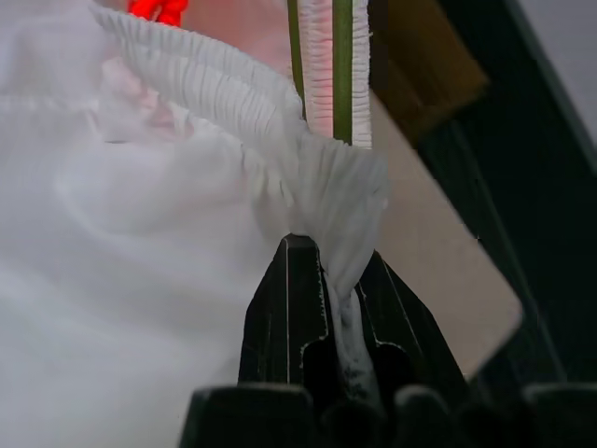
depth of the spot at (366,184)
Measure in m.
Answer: 0.068
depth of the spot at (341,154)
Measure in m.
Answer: 0.067
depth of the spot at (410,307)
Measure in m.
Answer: 0.066
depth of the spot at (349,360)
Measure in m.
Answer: 0.061
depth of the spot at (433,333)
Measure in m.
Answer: 0.063
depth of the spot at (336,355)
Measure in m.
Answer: 0.061
